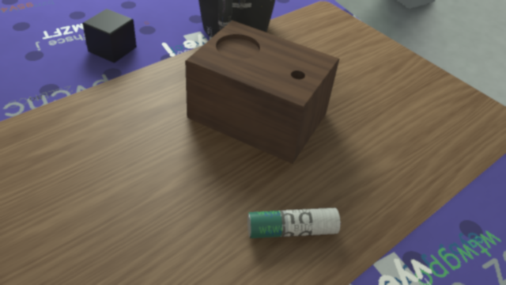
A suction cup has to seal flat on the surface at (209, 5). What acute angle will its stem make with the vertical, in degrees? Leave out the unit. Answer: 84
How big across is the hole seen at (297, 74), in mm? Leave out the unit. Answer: 9
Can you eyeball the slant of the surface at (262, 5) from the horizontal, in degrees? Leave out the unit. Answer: 84
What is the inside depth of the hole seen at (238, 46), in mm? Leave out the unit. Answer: 4
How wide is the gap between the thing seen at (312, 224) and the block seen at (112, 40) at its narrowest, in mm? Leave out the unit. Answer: 177
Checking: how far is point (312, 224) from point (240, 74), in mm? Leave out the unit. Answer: 100
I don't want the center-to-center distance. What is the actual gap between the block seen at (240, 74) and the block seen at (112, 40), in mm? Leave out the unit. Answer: 81
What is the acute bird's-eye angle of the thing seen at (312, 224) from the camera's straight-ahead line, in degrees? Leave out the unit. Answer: 79
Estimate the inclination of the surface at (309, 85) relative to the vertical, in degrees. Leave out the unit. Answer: 90
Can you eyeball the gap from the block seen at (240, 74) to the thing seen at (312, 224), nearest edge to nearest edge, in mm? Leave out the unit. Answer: 43
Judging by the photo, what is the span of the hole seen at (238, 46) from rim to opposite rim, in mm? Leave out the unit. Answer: 29
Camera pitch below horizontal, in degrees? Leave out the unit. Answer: 45
